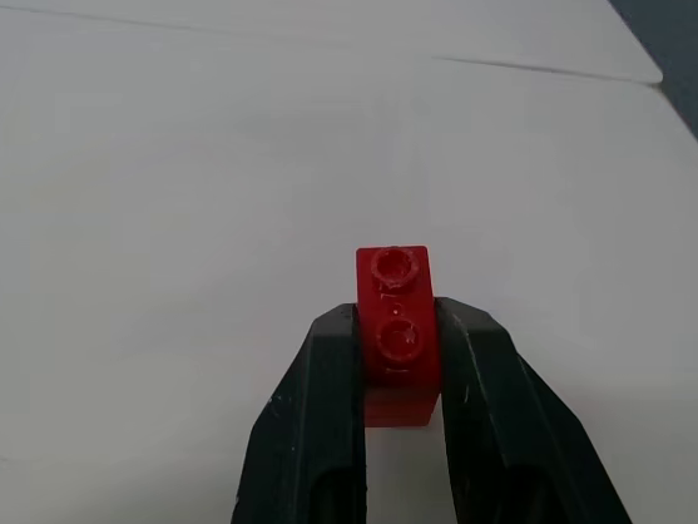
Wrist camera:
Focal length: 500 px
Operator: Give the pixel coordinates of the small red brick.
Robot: <394, 273>
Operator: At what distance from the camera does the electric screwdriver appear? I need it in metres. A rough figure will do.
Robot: No electric screwdriver in view
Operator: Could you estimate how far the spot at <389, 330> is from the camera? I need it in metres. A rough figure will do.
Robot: Around 0.09 metres
